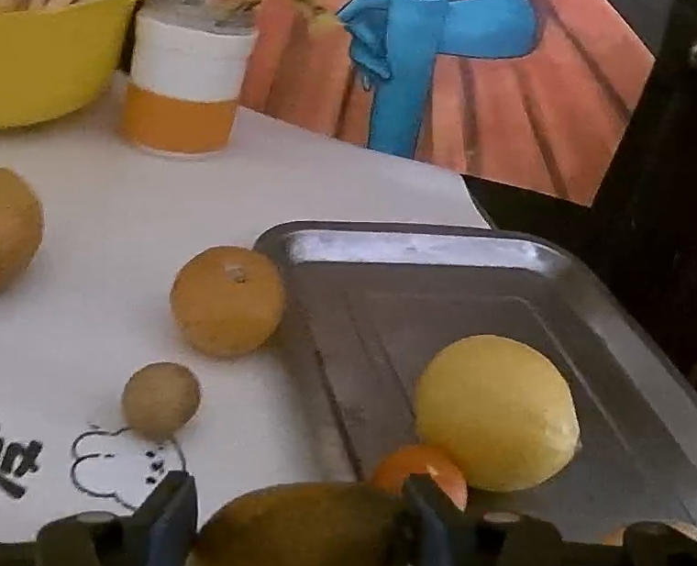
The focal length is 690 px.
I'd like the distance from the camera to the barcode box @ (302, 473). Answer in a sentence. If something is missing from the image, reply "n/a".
n/a
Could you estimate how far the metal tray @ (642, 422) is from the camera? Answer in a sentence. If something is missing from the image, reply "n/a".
I'd say 31.1 cm.
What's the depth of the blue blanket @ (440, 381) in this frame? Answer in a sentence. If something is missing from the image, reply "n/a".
n/a
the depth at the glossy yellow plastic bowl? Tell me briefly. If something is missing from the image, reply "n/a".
About 36.7 cm.
